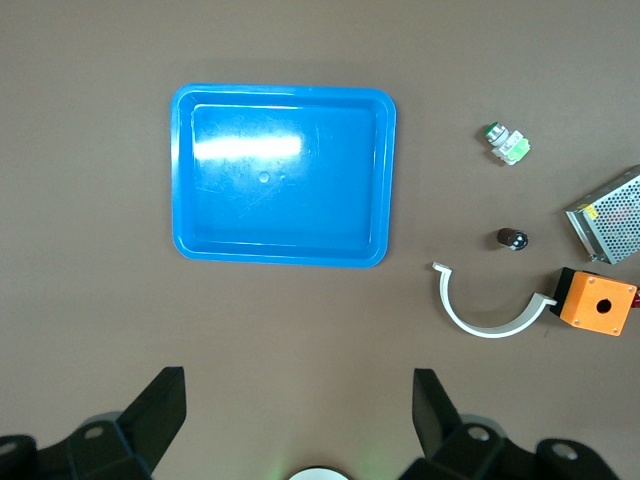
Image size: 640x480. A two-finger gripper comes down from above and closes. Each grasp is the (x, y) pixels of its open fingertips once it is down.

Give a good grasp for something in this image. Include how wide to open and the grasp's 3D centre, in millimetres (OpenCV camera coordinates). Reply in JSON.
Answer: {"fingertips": [[487, 158], [515, 127]], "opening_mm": 59, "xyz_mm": [267, -152, 576]}

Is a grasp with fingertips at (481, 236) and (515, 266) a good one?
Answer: No

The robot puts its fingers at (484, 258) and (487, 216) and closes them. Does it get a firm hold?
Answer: No

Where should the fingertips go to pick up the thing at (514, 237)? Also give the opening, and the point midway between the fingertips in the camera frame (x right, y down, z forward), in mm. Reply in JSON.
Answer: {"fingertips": [[503, 253], [516, 223]], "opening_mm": 49, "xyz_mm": [286, -9, 591]}

